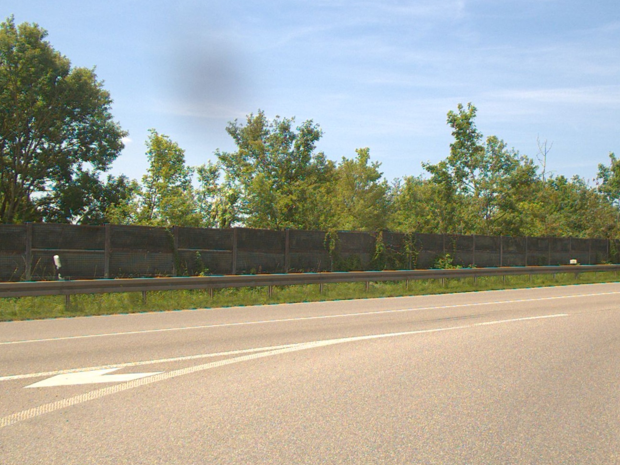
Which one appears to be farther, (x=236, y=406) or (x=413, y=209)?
(x=413, y=209)

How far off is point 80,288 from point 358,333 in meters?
7.71

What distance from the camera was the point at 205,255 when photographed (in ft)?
72.6

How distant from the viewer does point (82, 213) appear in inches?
1305

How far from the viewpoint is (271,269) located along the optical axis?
78.1ft

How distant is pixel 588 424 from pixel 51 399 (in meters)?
5.24

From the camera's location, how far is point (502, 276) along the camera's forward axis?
3035 centimetres

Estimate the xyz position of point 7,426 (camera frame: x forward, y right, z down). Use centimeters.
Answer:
(665, -256, 157)

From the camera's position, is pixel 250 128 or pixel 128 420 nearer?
pixel 128 420

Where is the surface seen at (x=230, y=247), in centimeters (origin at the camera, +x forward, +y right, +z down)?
(2276, -231, 42)

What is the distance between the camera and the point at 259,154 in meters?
31.3

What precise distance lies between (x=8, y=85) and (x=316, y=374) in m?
25.2

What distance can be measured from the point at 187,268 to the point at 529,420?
625 inches

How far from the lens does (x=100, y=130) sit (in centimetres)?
3010

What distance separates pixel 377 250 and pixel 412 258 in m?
2.10

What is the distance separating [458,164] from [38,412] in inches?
1509

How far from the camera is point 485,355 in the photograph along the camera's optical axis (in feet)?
35.9

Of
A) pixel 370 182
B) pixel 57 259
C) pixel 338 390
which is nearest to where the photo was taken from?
pixel 338 390

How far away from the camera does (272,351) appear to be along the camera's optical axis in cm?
1101

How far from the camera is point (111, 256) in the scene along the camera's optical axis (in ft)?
66.3

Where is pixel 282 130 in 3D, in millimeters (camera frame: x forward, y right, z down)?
(30300, -1048, -3812)

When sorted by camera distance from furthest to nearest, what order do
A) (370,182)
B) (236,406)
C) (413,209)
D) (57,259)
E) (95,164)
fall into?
(370,182) > (413,209) > (95,164) > (57,259) > (236,406)

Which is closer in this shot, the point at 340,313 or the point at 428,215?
the point at 340,313
